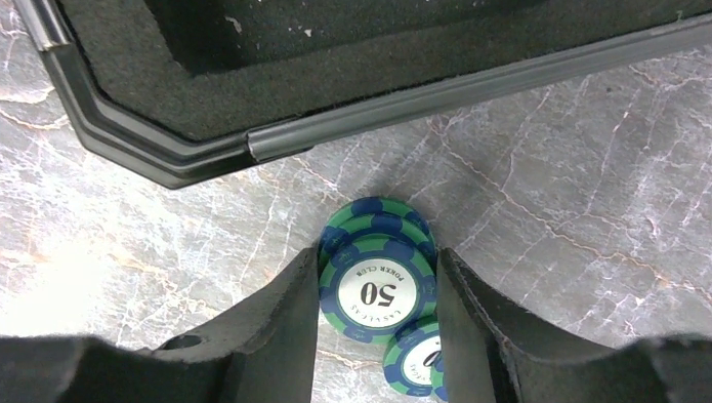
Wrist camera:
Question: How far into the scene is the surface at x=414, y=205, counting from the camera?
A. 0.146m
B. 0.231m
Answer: A

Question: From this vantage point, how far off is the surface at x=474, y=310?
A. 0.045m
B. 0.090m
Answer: B

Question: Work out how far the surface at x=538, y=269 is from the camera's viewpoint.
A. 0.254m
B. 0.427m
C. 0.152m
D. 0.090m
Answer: C

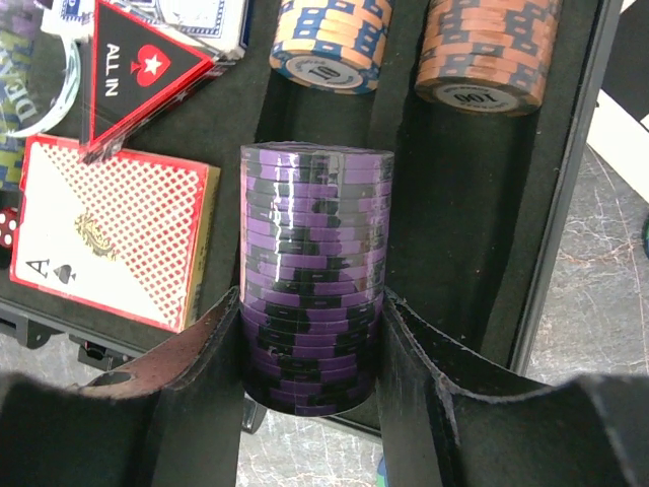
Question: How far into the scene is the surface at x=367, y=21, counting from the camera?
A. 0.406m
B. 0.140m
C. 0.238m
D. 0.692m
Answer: B

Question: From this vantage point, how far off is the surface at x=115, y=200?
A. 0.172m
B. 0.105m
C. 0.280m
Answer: A

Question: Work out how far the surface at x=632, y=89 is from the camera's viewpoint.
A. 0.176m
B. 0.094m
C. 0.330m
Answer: A

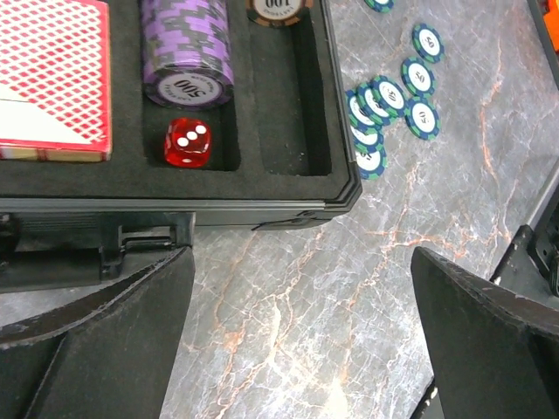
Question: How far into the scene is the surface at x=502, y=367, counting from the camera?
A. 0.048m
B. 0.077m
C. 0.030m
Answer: B

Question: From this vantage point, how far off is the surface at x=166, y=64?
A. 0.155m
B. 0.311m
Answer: A

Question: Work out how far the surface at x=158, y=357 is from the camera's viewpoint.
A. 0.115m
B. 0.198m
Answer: A

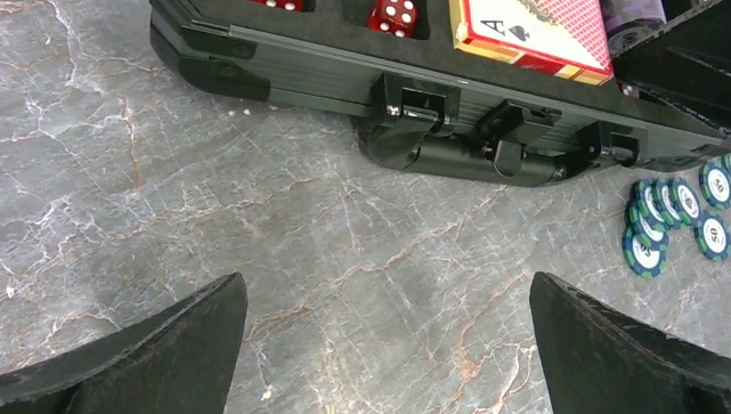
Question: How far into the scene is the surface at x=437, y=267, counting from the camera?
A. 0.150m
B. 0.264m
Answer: B

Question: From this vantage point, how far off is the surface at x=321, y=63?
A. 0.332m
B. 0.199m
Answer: B

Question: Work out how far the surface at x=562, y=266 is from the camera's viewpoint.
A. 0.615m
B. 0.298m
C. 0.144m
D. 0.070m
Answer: B

